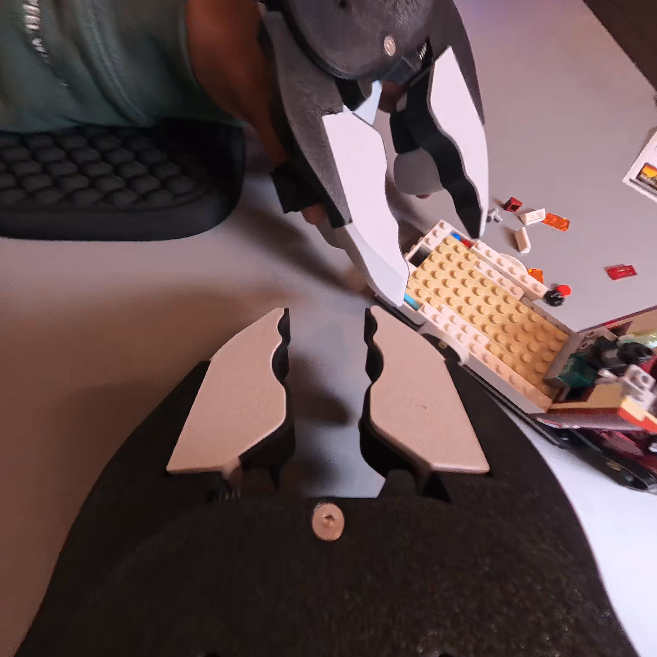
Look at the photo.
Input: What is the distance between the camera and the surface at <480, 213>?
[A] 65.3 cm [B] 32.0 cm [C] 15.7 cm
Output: C
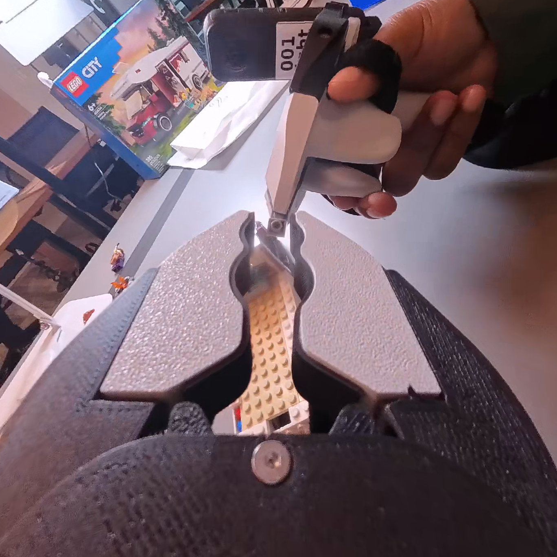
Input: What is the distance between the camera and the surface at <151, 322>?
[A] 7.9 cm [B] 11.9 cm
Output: A
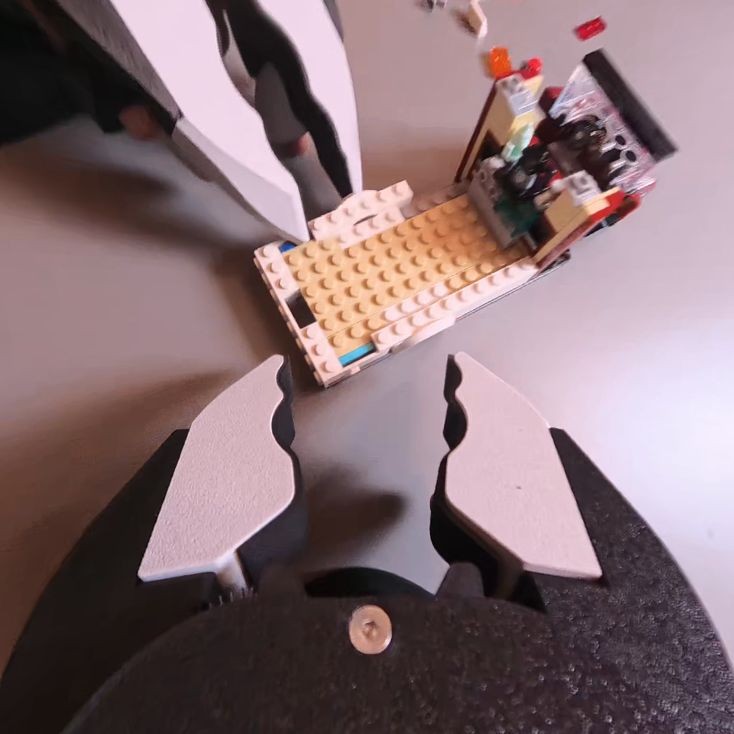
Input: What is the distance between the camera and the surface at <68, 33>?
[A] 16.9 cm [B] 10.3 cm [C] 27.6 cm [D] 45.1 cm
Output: B
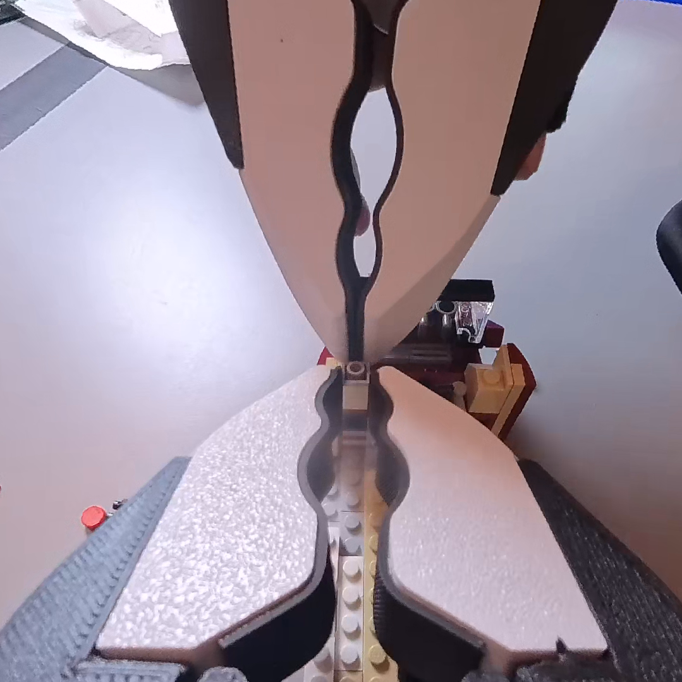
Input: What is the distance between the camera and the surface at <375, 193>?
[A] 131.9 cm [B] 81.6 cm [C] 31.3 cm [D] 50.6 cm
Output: C
